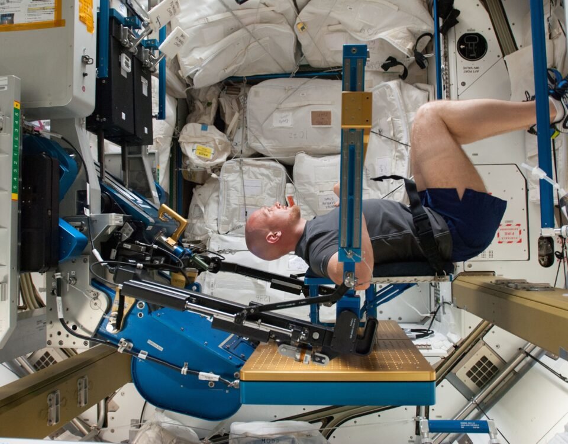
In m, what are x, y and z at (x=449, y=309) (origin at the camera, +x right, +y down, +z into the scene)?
(1.45, 0.77, 3.71)

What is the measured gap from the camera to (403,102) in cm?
415

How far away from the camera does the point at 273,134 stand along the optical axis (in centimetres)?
441

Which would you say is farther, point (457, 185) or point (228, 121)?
point (228, 121)

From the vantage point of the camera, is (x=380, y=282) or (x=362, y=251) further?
(x=380, y=282)

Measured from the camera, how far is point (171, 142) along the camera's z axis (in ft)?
14.5

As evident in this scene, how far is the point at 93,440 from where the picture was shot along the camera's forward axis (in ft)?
11.6

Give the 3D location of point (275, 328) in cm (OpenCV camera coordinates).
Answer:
(-4, 46, 185)

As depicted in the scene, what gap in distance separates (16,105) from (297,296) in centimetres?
274

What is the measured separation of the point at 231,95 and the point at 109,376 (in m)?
3.15

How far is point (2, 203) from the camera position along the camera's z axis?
6.56 feet

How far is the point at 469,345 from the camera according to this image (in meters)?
3.54

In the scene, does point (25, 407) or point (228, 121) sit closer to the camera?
point (25, 407)

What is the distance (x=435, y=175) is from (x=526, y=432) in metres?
2.16

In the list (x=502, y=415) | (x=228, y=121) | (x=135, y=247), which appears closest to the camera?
(x=135, y=247)

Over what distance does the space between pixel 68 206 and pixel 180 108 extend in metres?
2.68

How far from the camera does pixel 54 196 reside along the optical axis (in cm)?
218

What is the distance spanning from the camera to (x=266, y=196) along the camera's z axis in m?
4.34

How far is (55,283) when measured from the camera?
2.30 metres

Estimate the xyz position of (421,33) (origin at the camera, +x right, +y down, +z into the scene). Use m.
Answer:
(1.32, -1.81, 4.09)

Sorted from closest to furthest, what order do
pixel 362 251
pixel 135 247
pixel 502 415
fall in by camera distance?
1. pixel 362 251
2. pixel 135 247
3. pixel 502 415

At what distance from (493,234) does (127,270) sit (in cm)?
183

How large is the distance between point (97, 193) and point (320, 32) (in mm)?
2884
